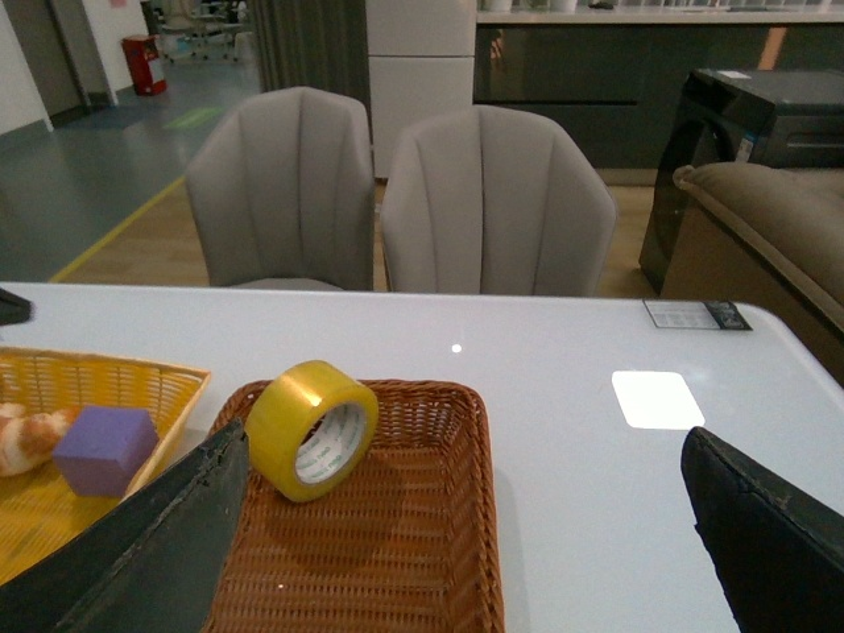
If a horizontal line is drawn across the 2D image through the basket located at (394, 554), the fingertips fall above it.
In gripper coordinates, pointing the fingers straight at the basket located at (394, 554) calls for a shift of 3.1 cm left and 31.2 cm down.
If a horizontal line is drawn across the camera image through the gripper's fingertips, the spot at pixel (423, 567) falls below it.
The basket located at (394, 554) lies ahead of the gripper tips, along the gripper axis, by 20.2 cm.
